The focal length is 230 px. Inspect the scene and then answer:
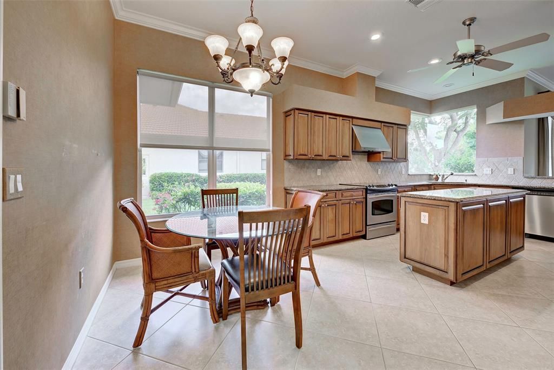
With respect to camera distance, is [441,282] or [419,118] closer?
[441,282]

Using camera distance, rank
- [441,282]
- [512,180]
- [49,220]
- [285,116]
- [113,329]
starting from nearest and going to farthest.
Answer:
[49,220] < [113,329] < [441,282] < [285,116] < [512,180]

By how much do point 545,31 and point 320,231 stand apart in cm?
421

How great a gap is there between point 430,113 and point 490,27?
2.98 metres

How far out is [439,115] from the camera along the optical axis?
5805mm

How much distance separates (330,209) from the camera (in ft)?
12.2

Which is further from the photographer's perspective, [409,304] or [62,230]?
[409,304]

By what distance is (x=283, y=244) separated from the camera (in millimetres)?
1542

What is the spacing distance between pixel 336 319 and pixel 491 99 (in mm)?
5802

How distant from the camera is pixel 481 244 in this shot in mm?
2592

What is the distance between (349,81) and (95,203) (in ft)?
14.8

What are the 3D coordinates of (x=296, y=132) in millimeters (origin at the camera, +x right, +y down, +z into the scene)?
(308, -847, 3693)

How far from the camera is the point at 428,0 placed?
257 cm

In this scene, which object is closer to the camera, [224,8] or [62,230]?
[62,230]

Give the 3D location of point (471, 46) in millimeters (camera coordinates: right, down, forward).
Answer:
(2265, -1610, 2680)

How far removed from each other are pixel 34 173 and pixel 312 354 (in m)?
1.89

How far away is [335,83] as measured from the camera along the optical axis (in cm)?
454

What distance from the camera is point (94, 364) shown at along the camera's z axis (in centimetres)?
147

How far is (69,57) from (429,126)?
273 inches

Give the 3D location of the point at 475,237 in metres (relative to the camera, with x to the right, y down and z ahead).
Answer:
(2.17, 0.57, 2.52)

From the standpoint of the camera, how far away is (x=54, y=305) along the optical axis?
4.16ft

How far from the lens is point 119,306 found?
6.78 ft

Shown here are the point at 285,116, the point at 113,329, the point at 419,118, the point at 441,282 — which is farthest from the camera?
the point at 419,118
